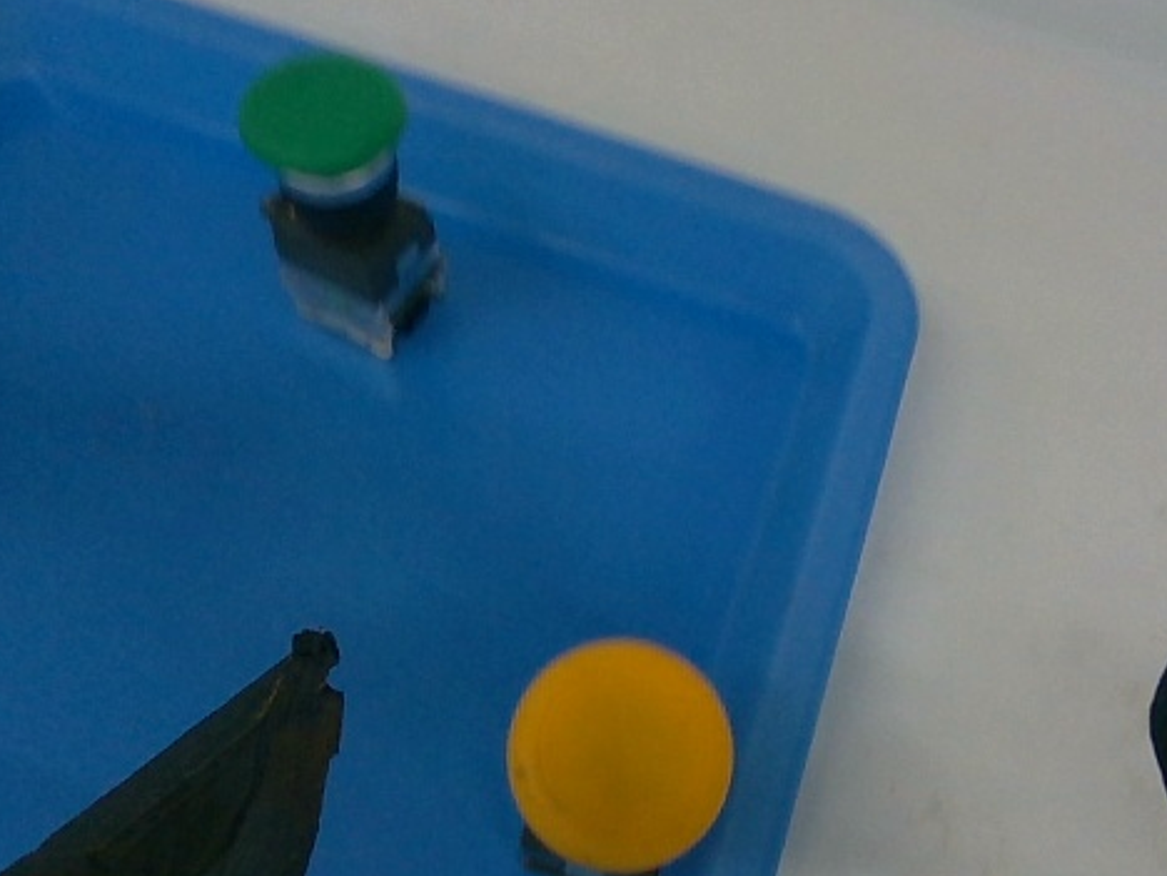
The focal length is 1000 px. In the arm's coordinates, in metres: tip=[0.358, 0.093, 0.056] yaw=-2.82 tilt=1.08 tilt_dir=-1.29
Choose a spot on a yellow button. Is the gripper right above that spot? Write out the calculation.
Yellow button: pixel (619, 749)
Spot straight below the gripper: (675, 826)
Offset right in the image: about -0.010 m
Offset up in the image: about 0.012 m
Image right, in the arm's axes = (cos(yaw), sin(yaw)) = (cos(-2.82), sin(-2.82)) = (-0.949, -0.316)
Image up, in the arm's axes = (-sin(yaw), cos(yaw)) = (0.316, -0.949)
Move = offset right * image right + offset up * image up = -0.010 * (-0.949, -0.316) + 0.012 * (0.316, -0.949) = (0.013, -0.008) m
New position = tip + move = (0.358, 0.093) + (0.013, -0.008) = (0.371, 0.085) m
Distance to move = sqrt(0.013^2 + (-0.008)^2) = 0.015 m
Lined up (within 0.02 m)? 0.015 < 0.02, so yes
